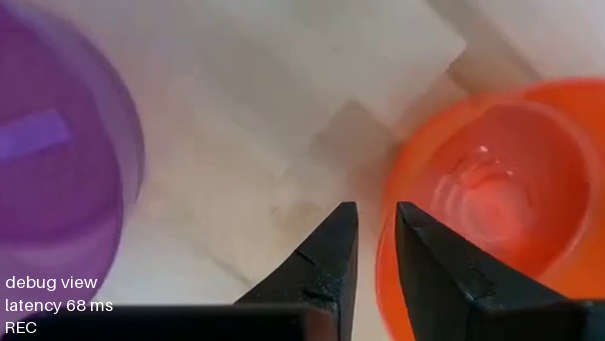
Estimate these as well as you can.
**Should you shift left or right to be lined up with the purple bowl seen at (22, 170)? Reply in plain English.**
The purple bowl seen at (22, 170)? left.

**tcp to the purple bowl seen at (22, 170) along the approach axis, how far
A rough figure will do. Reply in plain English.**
39 millimeters forward.

